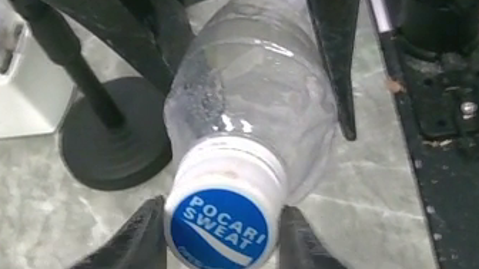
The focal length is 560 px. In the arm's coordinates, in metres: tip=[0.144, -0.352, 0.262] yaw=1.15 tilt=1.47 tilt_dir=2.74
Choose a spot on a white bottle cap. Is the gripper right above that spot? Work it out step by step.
White bottle cap: pixel (228, 195)
Spot straight below the gripper: (228, 219)
Error right in the picture ≈ 0.005 m
Error up in the picture ≈ -0.003 m
Picture right, in the arm's axes = (cos(yaw), sin(yaw)) = (cos(1.15), sin(1.15)) = (0.408, 0.913)
Picture up, in the arm's axes = (-sin(yaw), cos(yaw)) = (-0.913, 0.408)
Move = error right × picture right + error up × picture up = 0.005 × (0.408, 0.913) + (-0.003) × (-0.913, 0.408) = (0.005, 0.003) m
Target = tip + move = (0.144, -0.352) + (0.005, 0.003) = (0.149, -0.349) m
Distance to move = √(0.005² + 0.003²) = 0.006 m
Lined up (within 0.02 m)? 0.006 < 0.02, so yes
